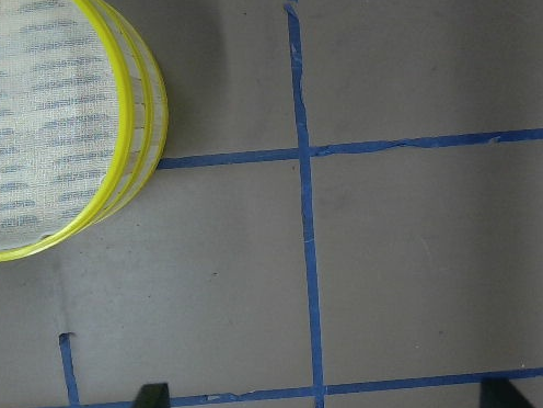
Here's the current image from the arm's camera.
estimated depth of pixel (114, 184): 14.1 inches
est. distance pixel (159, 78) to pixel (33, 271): 8.8 inches
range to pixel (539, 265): 19.2 inches
